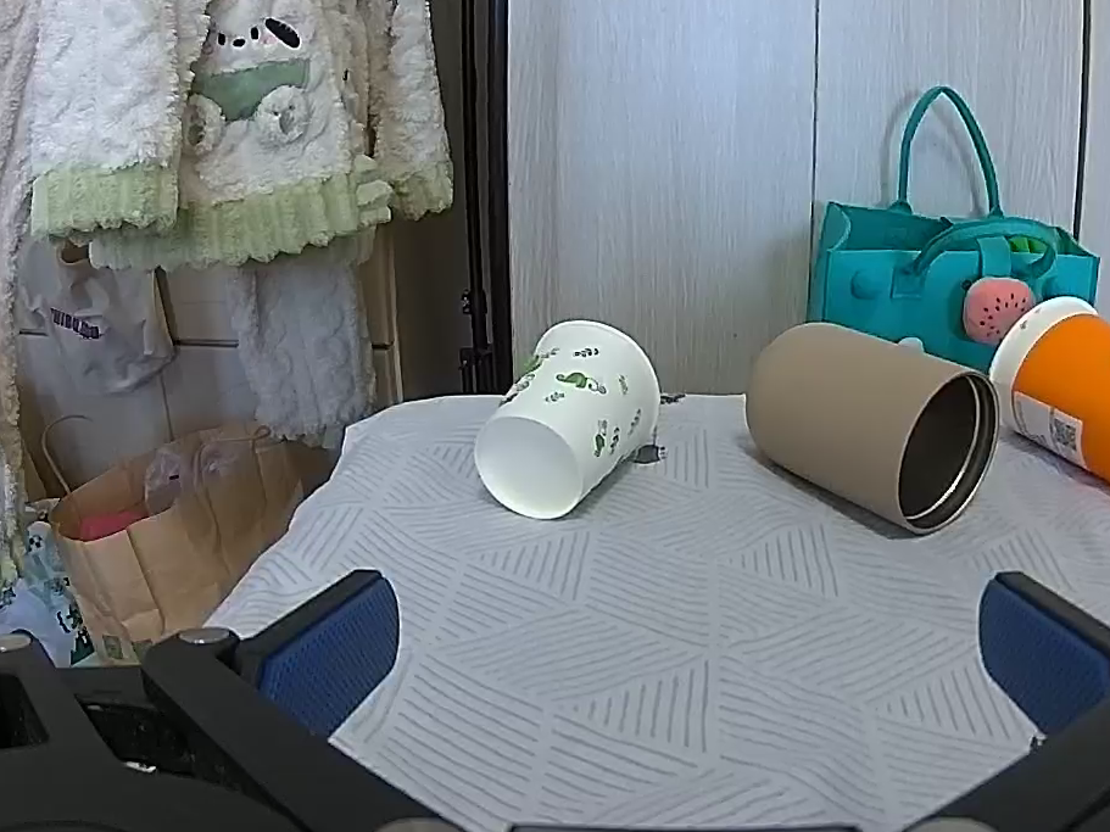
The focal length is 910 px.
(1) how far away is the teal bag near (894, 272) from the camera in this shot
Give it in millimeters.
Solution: Approximately 869 millimeters.
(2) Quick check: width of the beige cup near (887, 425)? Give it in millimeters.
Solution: Approximately 72 millimeters.
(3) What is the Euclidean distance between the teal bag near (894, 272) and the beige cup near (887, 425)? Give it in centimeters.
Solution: Approximately 52.5 centimeters.
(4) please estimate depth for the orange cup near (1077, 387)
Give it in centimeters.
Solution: Approximately 43.7 centimeters.
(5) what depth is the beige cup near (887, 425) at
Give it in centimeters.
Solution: Approximately 37.2 centimeters.
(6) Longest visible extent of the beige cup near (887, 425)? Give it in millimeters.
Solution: Approximately 121 millimeters.
